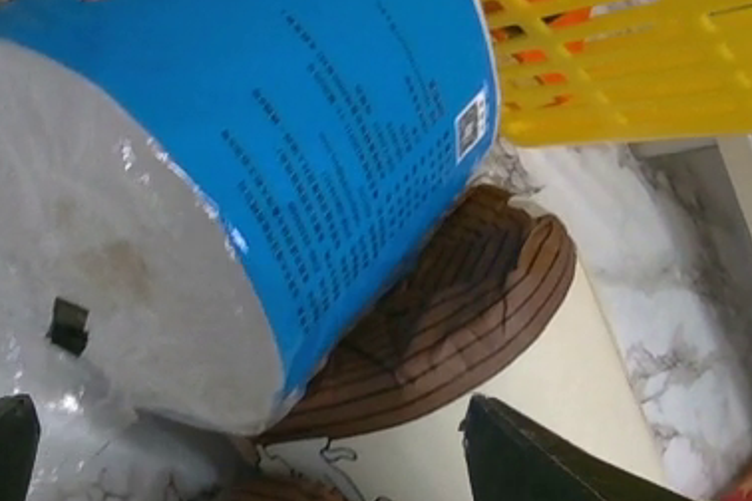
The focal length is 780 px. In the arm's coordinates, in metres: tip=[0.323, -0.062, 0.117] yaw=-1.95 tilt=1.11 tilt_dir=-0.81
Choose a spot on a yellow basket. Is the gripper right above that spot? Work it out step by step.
Yellow basket: pixel (745, 8)
Where the gripper would land: (36, 407)
Offset right in the image ~ 0.161 m
Offset up in the image ~ 0.120 m
Image right, in the arm's axes = (cos(yaw), sin(yaw)) = (cos(-1.95), sin(-1.95)) = (-0.370, -0.929)
Image up, in the arm's axes = (-sin(yaw), cos(yaw)) = (0.929, -0.370)
Move = offset right * image right + offset up * image up = 0.161 * (-0.370, -0.929) + 0.120 * (0.929, -0.370) = (0.052, -0.194) m
Goal = tip + move = (0.323, -0.062) + (0.052, -0.194) = (0.375, -0.256) m
Length of the move = sqrt(0.052**2 + (-0.194)**2) = 0.201 m
Lined up (within 0.02 m)? 0.201 >= 0.02, so no
